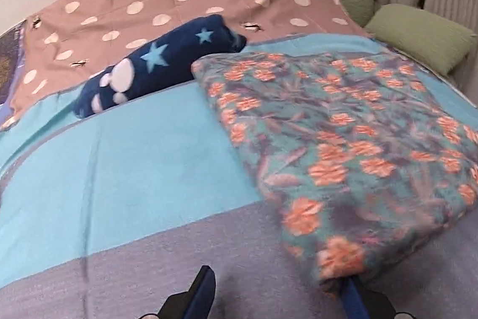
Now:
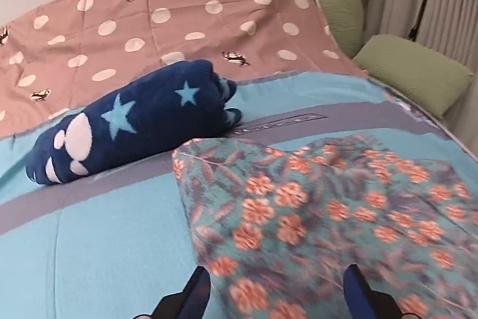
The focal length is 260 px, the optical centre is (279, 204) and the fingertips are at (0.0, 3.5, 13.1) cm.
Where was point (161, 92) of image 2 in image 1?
[186, 36]
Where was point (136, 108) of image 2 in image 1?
[168, 48]
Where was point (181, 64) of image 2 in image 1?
[200, 19]
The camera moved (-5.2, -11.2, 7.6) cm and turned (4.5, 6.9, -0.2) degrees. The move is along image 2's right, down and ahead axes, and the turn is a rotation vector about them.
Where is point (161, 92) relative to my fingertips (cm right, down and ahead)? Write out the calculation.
Match in image 1: (186, 36)
Lens distortion: too large to triangulate
Depth by eye ≈ 25.0 cm
Right of the camera ≈ -13.1 cm
Down from the camera ≈ -12.4 cm
Offset = (right, down, depth) − fingertips = (-13.1, -12.4, 25.0) − (0.0, 3.5, 13.1) = (-13.1, -15.9, 11.9) cm
Between the fingers? no
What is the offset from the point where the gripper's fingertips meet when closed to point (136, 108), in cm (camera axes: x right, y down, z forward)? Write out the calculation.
Match in image 1: (168, 48)
Lens distortion: too large to triangulate
Depth by eye ≈ 25.3 cm
Right of the camera ≈ -16.5 cm
Down from the camera ≈ -11.1 cm
Offset = (right, down, depth) − fingertips = (-16.5, -11.1, 25.3) − (0.0, 3.5, 13.1) = (-16.5, -14.6, 12.2) cm
Between the fingers? no
